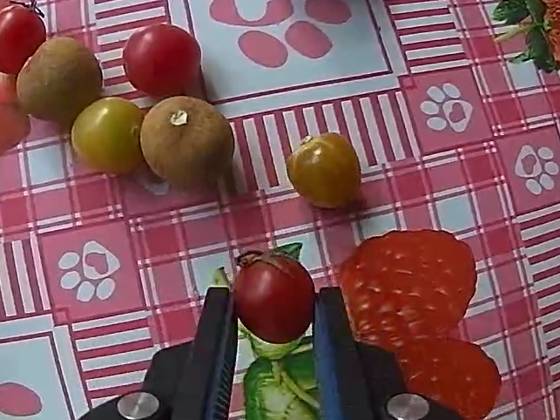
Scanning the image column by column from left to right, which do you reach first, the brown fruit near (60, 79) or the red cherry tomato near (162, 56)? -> the brown fruit
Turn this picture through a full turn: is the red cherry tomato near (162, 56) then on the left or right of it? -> left
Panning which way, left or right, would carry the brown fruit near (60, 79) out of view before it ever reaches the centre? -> right
